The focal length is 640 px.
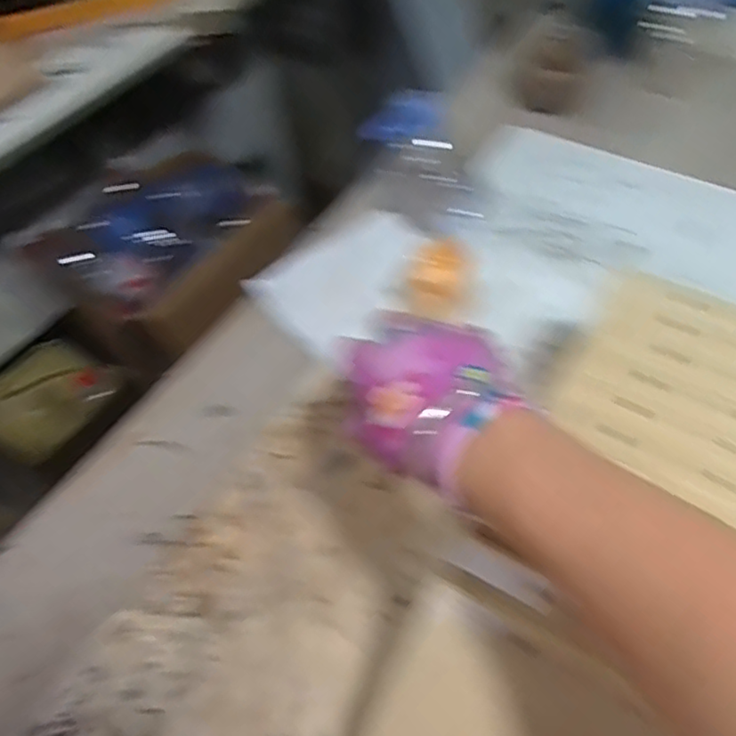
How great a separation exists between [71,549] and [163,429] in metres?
0.12

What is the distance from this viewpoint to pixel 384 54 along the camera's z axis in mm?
1677

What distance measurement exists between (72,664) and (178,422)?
207 mm

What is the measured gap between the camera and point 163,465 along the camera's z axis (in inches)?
21.72

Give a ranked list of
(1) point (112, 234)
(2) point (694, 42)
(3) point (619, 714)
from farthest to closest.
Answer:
(1) point (112, 234)
(2) point (694, 42)
(3) point (619, 714)

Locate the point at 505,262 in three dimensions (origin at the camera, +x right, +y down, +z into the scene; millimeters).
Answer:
(126, -95, 584)

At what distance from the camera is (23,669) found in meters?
0.47

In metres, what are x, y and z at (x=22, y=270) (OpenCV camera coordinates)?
(-0.724, -0.201, 1.401)

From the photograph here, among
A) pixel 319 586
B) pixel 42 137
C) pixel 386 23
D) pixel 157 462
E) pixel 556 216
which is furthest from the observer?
pixel 386 23

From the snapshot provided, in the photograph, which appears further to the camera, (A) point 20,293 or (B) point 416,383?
(A) point 20,293

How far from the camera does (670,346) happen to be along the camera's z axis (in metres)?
0.42

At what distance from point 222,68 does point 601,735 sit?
4.776 feet

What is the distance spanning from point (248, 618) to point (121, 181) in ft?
4.40

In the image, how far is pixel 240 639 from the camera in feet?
1.50

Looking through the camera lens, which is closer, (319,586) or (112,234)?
(319,586)

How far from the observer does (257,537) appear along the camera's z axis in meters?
0.50

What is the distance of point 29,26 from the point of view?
116.0 centimetres

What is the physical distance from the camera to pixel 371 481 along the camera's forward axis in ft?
1.71

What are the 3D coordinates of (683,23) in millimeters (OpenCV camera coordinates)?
(401, -435, 814)

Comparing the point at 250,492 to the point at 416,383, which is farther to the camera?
the point at 250,492

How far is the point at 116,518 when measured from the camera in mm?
527

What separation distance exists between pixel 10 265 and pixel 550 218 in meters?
1.16

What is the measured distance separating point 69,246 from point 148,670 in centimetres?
115.1
